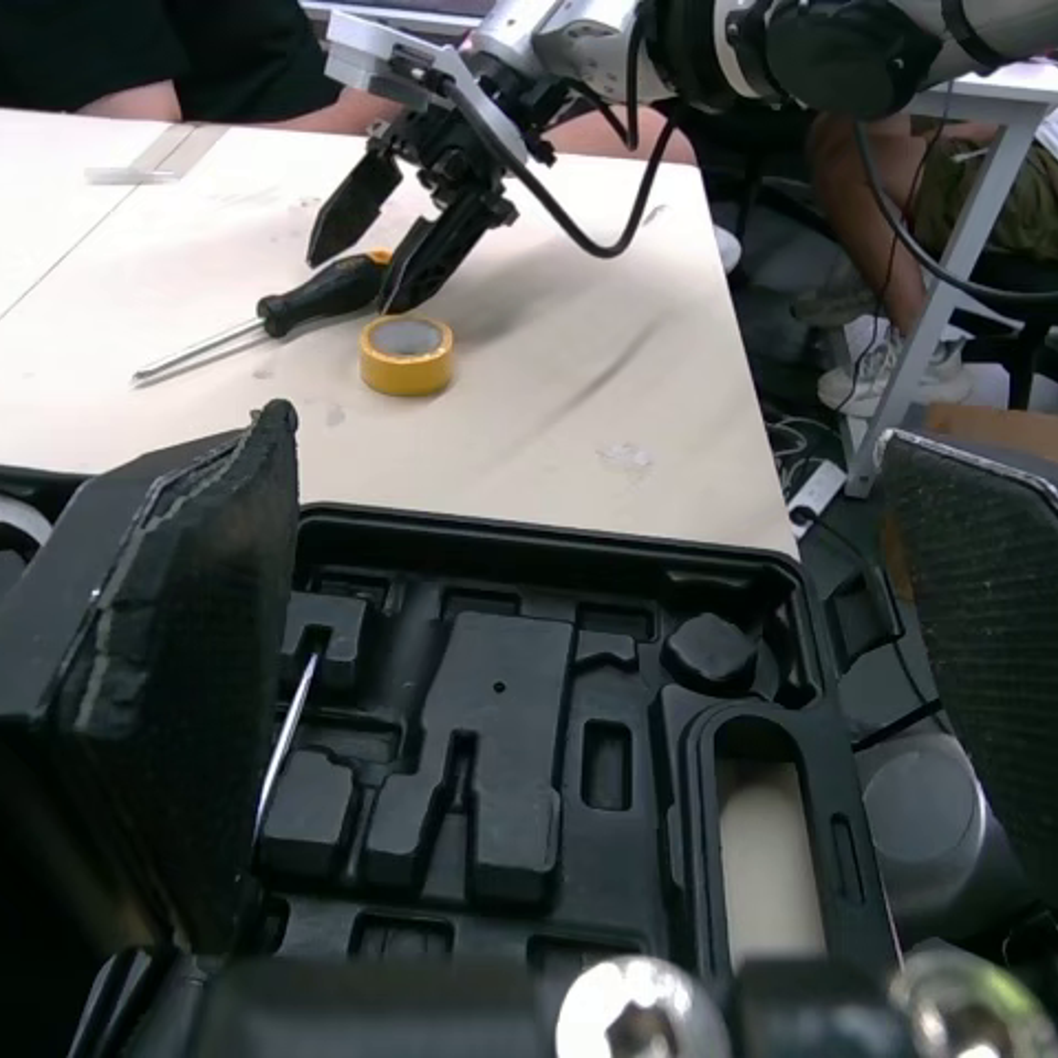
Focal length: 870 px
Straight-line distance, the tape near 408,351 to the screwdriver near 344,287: 2.7 inches.
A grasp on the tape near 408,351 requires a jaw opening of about 1.6 inches.
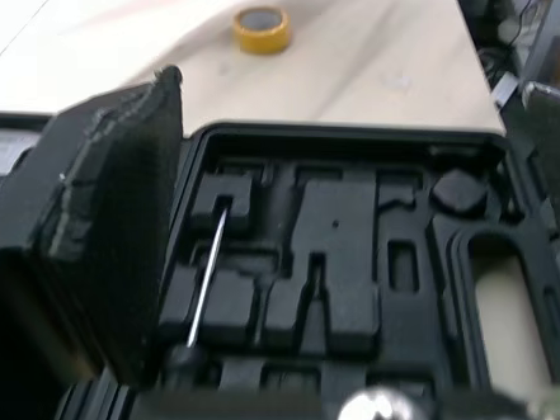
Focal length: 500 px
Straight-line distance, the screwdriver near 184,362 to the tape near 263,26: 10.5 inches.
